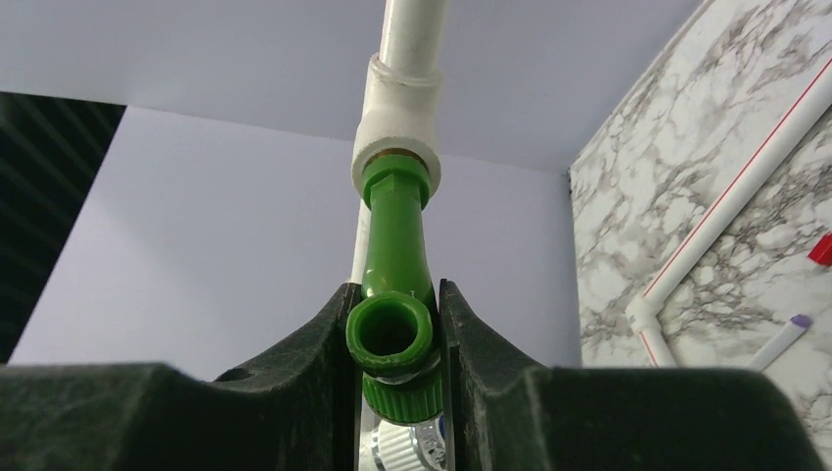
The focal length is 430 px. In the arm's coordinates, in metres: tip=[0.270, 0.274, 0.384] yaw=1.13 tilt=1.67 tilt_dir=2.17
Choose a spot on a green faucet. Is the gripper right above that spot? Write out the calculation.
Green faucet: at (395, 245)
Spot straight below the gripper: right of the image
Error right in the image ≈ 0.019 m (measured in the arm's xy plane; from this camera angle, the point appears left of the landing spot)
Error up in the image ≈ -0.005 m
Image right, in the arm's axes = (cos(yaw), sin(yaw)) = (cos(1.13), sin(1.13)) = (0.427, 0.904)
Image up, in the arm's axes = (-sin(yaw), cos(yaw)) = (-0.904, 0.427)
Move = error right · image right + error up · image up = 0.019 · (0.427, 0.904) + (-0.005) · (-0.904, 0.427) = (0.013, 0.015) m
Goal = tip + move = (0.270, 0.274) + (0.013, 0.015) = (0.283, 0.289) m
Distance to move = √(0.013² + 0.015²) = 0.01985 m
Lined up (within 0.02 m)? 0.01985 < 0.02, so yes
